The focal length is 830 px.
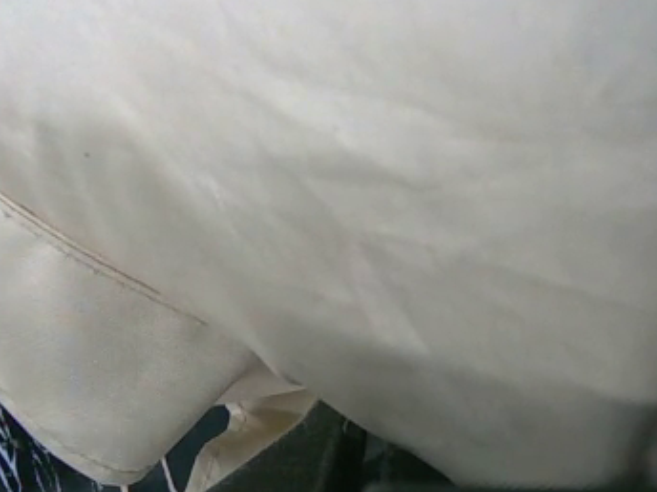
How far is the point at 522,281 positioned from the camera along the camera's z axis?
7.2cm

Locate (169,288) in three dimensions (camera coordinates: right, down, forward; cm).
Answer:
(-1.8, 0.5, 9.8)

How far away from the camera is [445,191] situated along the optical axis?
0.07 meters

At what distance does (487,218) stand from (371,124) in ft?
0.04

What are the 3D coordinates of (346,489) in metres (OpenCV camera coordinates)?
(0.002, 0.025, 0.086)

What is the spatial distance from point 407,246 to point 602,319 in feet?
0.06

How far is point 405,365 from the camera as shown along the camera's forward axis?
83 mm

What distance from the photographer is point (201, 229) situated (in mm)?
89

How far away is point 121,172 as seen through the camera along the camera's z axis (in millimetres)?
92

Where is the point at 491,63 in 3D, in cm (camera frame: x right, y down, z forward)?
(1.3, -1.5, 6.6)

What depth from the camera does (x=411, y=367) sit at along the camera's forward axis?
8.2 centimetres

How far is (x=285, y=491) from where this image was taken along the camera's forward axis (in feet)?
0.28

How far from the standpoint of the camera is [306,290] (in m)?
0.09

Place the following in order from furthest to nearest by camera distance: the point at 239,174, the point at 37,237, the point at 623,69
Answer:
1. the point at 37,237
2. the point at 239,174
3. the point at 623,69

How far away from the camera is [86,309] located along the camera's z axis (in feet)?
0.34

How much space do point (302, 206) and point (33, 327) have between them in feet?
0.15

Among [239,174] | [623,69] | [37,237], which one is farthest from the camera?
[37,237]

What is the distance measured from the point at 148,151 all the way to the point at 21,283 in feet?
0.10

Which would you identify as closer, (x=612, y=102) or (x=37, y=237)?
(x=612, y=102)

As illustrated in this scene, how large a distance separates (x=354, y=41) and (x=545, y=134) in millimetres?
18

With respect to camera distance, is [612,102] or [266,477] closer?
[612,102]

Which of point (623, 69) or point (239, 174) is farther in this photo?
point (239, 174)

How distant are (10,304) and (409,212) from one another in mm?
59
